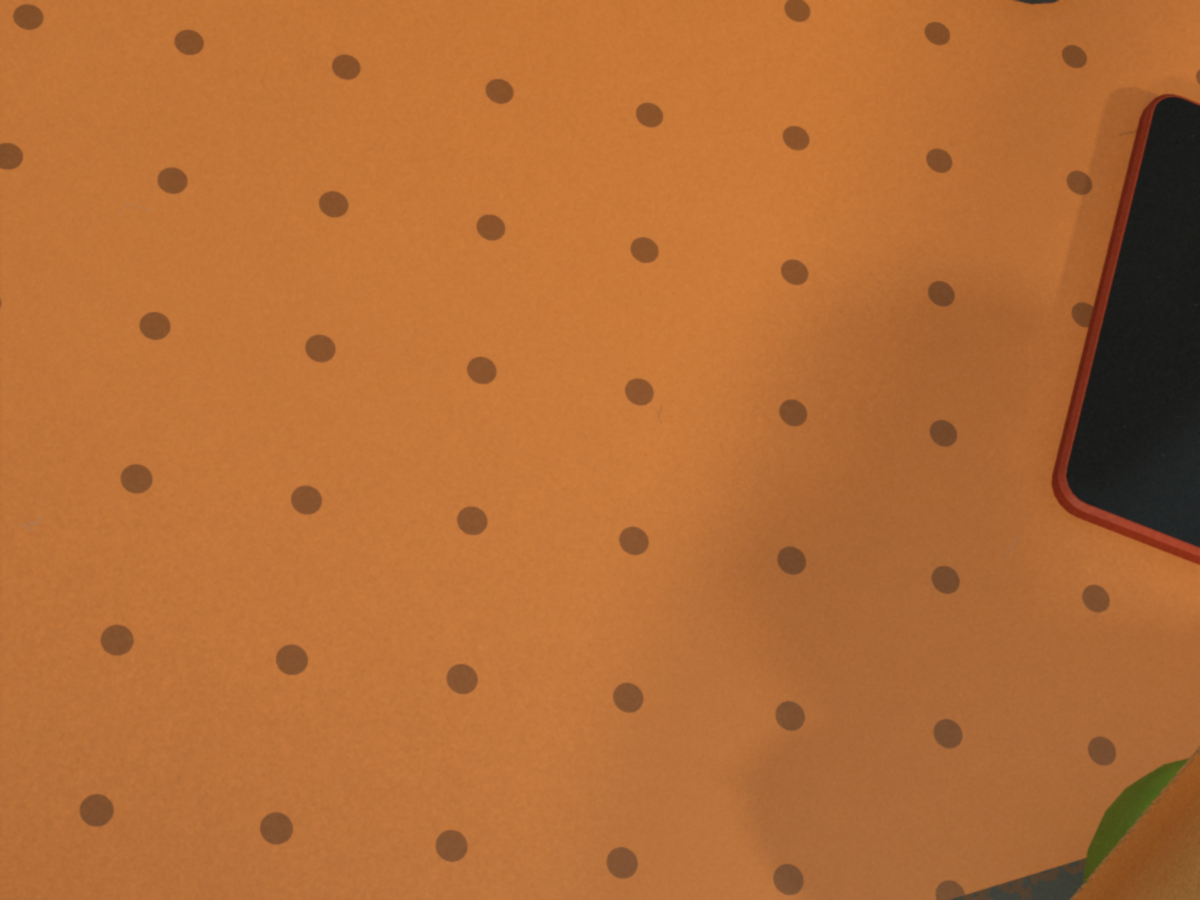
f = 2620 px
<question>Report the depth value at the point at (582, 619).</question>
<answer>It's 74.1 cm away.</answer>
<question>Checking: how far is the point at (1083, 389) from my camera right now?</question>
<answer>Close to 80.0 cm.</answer>
<question>Tell me the distance from the viewpoint to the point at (545, 572).</question>
<answer>Estimated at 74.4 cm.</answer>
